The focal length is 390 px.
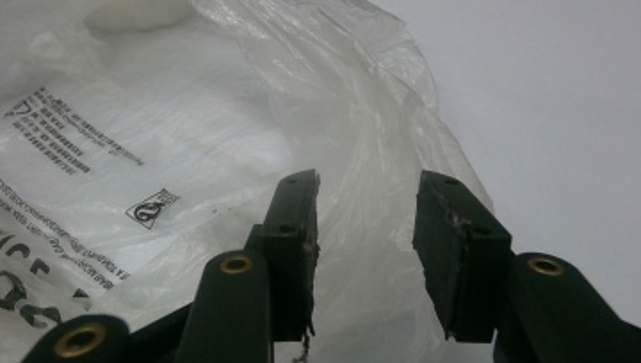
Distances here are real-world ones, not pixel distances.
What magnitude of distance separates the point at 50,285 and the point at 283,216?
12.2 cm

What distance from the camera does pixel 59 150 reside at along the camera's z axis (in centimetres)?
20.8

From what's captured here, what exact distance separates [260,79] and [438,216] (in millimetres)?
171

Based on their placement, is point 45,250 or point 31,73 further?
point 31,73

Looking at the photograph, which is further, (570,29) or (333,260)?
(570,29)

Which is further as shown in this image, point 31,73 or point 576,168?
point 31,73

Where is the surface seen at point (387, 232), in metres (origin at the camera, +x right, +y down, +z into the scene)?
(0.030, 0.023, 0.173)

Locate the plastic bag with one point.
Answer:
(173,125)

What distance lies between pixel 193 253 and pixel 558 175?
186 mm

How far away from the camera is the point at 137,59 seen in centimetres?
25.8

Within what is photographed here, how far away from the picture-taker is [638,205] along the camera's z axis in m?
0.185

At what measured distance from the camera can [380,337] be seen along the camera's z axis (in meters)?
0.139

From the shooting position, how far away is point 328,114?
208mm

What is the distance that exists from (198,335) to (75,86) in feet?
0.794

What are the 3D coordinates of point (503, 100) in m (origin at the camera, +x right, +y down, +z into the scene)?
(0.114, -0.051, 0.239)

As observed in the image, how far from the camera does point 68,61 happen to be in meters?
0.254

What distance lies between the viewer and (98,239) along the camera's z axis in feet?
0.564

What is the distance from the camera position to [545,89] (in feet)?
0.799
